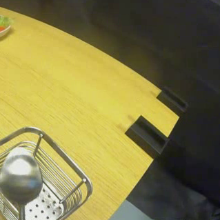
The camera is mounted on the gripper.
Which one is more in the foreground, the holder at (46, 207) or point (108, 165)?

the holder at (46, 207)

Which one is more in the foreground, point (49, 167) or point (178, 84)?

point (49, 167)

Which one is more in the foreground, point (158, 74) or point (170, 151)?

point (158, 74)

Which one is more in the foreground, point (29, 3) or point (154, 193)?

point (29, 3)

